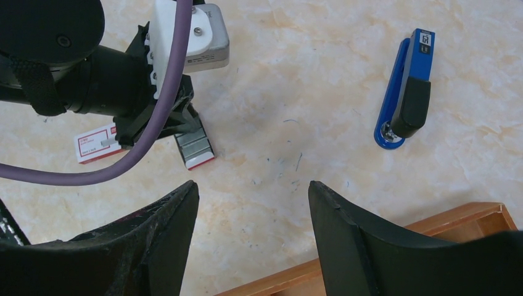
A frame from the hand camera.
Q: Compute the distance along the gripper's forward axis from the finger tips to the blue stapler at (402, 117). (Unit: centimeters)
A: about 12.4 centimeters
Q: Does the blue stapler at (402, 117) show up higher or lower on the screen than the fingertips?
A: higher
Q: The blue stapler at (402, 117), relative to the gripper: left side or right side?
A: right
